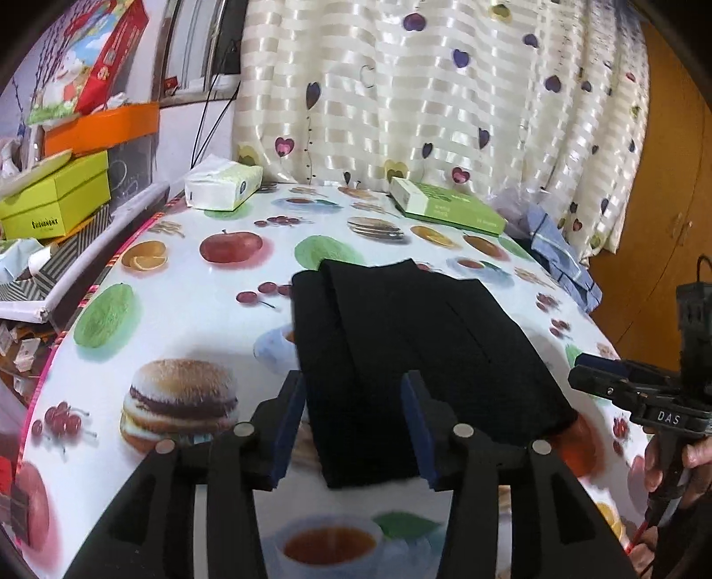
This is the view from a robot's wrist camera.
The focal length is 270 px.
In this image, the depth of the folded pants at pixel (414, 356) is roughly 20 cm.
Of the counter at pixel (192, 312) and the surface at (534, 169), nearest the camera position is the counter at pixel (192, 312).
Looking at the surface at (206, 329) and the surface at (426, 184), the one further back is the surface at (426, 184).
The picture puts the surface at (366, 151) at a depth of 55 cm.
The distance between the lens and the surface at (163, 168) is 50 cm.
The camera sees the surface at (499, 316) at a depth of 27 cm.
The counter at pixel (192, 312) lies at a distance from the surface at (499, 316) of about 31 cm.
